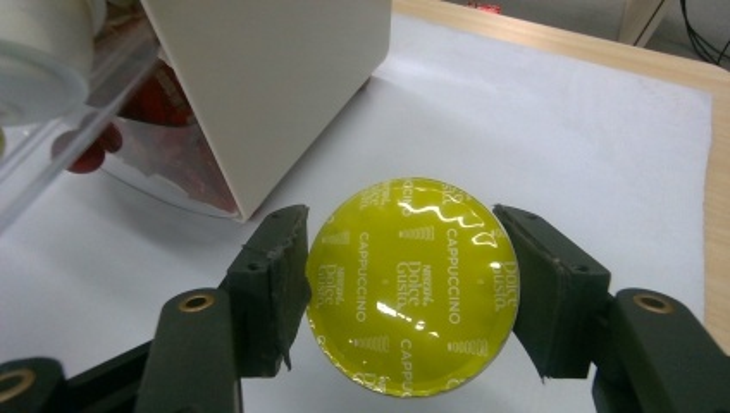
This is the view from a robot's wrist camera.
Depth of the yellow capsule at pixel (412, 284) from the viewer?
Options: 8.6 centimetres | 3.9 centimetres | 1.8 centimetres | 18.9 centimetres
8.6 centimetres
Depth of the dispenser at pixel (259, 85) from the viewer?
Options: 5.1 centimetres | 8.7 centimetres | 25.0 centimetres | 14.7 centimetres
14.7 centimetres
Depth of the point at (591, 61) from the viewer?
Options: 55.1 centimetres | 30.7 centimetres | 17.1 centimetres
30.7 centimetres
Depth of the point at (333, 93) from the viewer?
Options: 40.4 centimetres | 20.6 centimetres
20.6 centimetres
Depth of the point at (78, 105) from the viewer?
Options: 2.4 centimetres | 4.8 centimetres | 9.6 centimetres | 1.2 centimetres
9.6 centimetres
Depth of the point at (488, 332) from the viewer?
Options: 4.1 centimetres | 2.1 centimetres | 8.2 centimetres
8.2 centimetres
